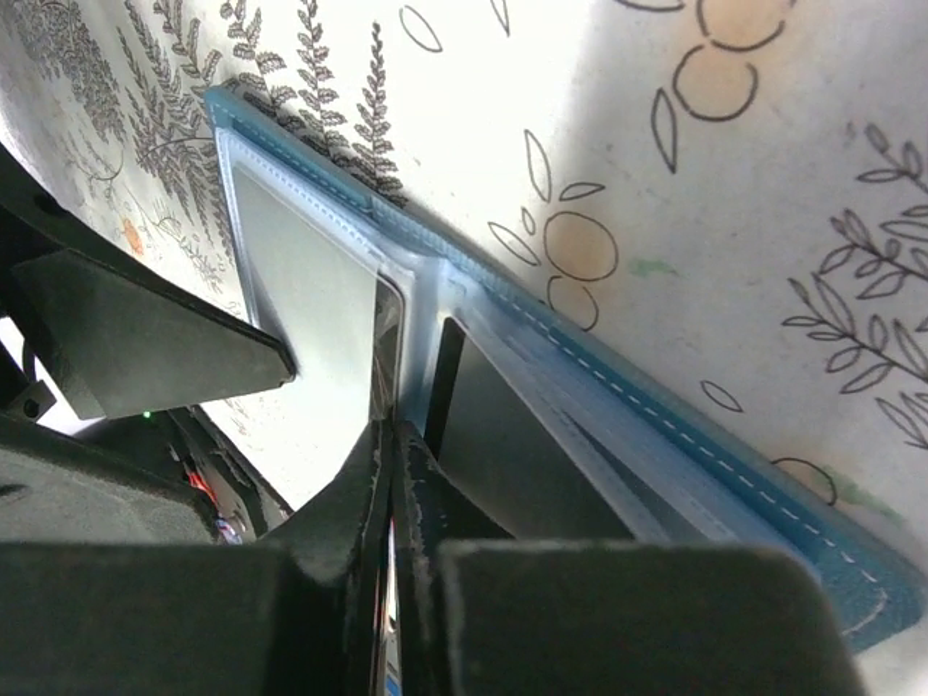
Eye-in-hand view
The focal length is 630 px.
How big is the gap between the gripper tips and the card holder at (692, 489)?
74 millimetres
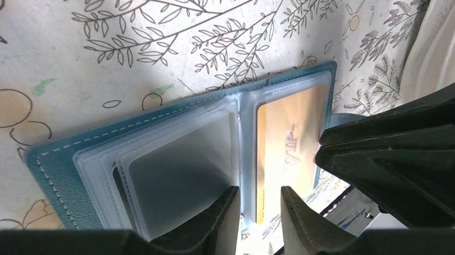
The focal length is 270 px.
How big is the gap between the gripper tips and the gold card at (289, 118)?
42 millimetres
